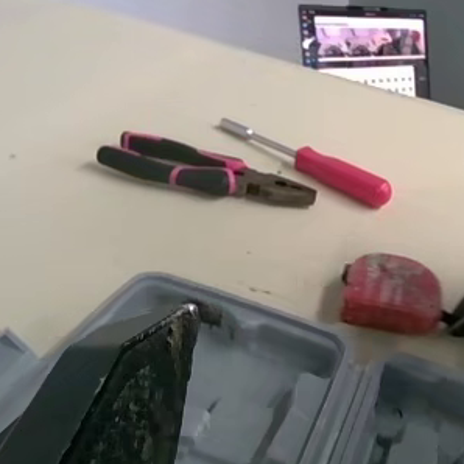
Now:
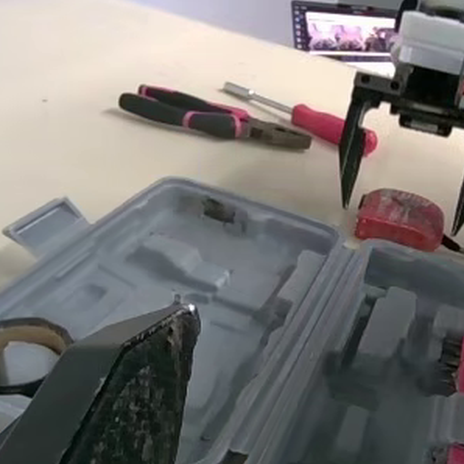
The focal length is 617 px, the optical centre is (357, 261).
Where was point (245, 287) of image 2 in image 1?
[230, 431]
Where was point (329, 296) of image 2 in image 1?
[331, 447]
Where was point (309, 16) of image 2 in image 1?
[317, 20]
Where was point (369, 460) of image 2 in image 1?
out of view
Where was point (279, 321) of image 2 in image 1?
out of view
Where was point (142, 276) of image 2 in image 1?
hidden
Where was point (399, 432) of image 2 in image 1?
out of view
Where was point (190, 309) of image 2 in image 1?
on the gripper
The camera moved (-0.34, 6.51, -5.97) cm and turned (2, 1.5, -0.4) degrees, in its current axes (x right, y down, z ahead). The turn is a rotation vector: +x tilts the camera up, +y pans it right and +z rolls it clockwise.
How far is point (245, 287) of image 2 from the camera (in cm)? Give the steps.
Match in image 1: (230, 431)
Lens distortion: small
Corrected for the turn = (230, 431) rotated by (-2, -1.5, 0.4) degrees = (210, 455)
Disparity in y = 455 - 287 = 168 px
Pixels from centre = 455 - 261 = 194 px
Depth = (focal length * move down - pixels from centre * move ahead) / disparity = (617 * 6.51 - 194 * (-5.97)) / 168 = (4016.67 - (-1158.18)) / 168 = 5174.85 / 168 = 30.8 cm
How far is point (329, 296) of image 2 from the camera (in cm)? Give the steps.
Match in image 1: (331, 447)
Lens distortion: small
Corrected for the turn = (331, 447) rotated by (-2, -1.5, 0.4) degrees = (313, 471)
Disparity in y = 471 - 296 = 175 px
Pixels from centre = 471 - 261 = 210 px
Depth = (focal length * move down - pixels from centre * move ahead) / disparity = (617 * 6.51 - 210 * (-5.97)) / 175 = (4016.67 - (-1253.7)) / 175 = 5270.37 / 175 = 30.1 cm
